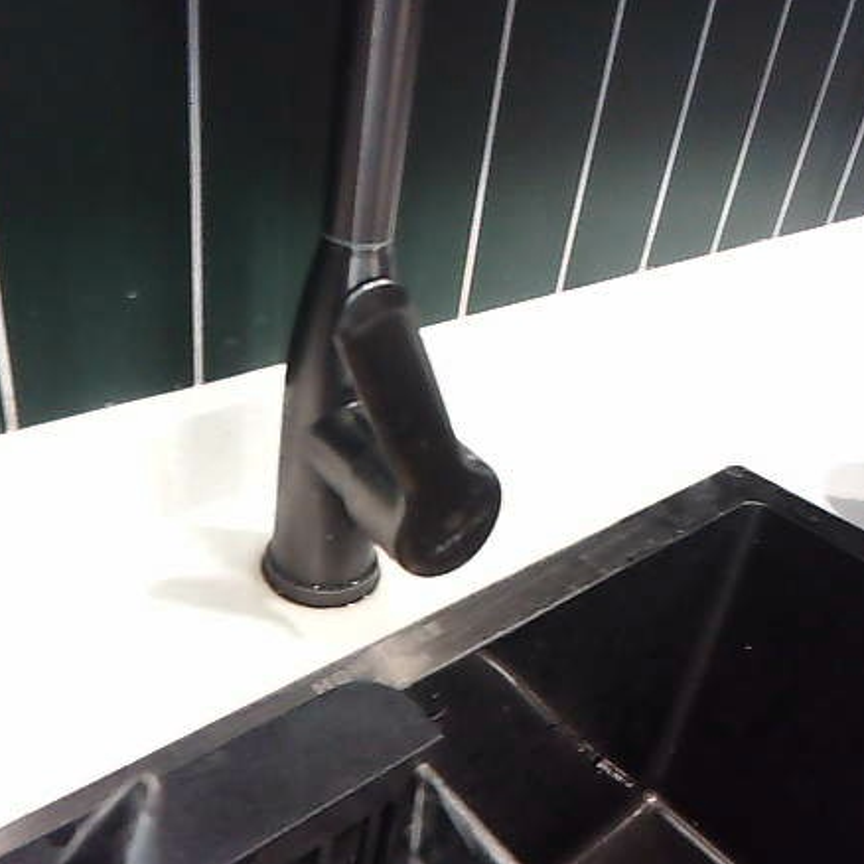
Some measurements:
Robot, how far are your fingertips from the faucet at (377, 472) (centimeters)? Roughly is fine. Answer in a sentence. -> The distance separating the faucet at (377, 472) from the fingertips is 19 cm.
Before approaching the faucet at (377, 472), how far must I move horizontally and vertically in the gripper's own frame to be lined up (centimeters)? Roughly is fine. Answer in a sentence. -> The in-plane displacement from the gripper axis to the faucet at (377, 472) amounts to 1 cm right and 6 cm down.
